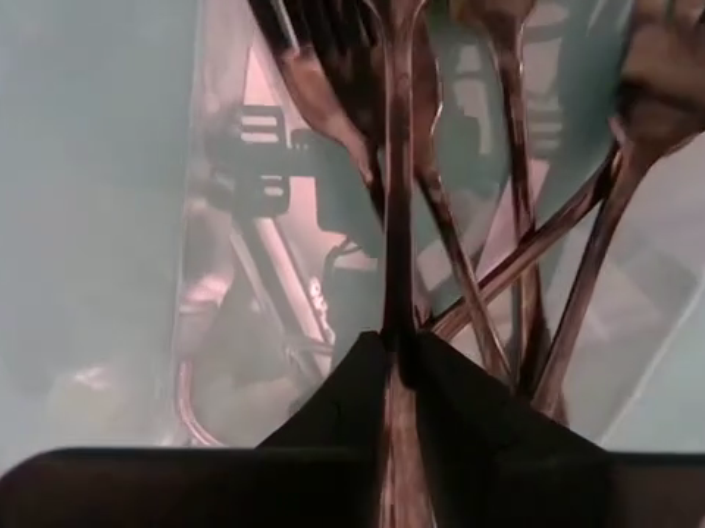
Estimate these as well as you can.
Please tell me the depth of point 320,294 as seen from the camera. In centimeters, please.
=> Point 320,294 has a depth from the camera of 14.1 cm.
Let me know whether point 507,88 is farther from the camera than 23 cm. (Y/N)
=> N
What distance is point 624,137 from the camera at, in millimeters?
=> Measured from the camera, point 624,137 is 116 mm away.
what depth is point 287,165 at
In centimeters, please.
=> The camera sees point 287,165 at a depth of 12.6 cm.
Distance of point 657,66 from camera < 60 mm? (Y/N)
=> N
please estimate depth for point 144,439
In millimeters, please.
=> The distance between the lens and point 144,439 is 171 mm.
